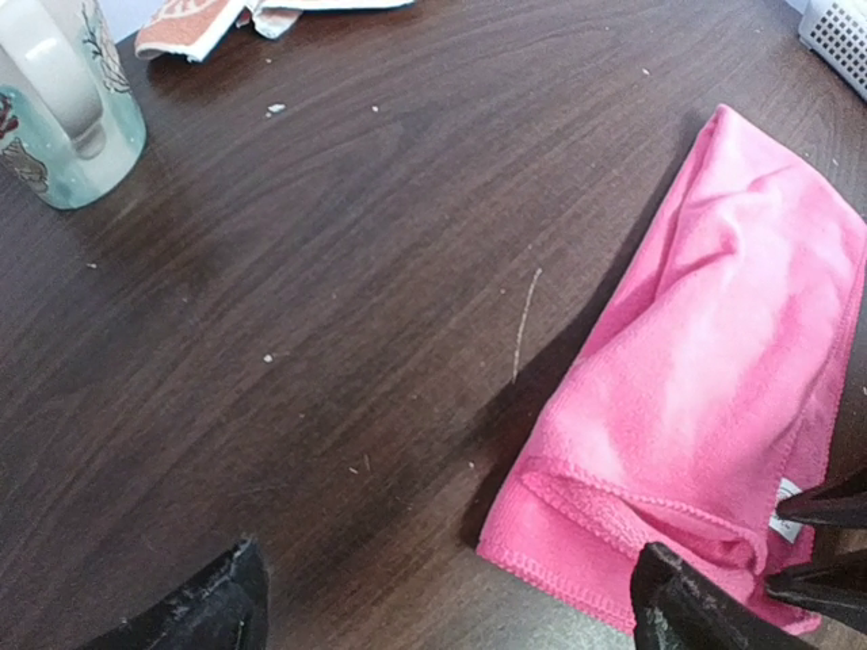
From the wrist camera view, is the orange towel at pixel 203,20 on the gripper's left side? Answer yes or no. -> Yes.
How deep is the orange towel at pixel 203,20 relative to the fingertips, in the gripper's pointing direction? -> Around 19.8 centimetres to go.
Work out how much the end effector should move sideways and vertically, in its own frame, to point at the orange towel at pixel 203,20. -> Go 14.9 centimetres left and 17.8 centimetres up.
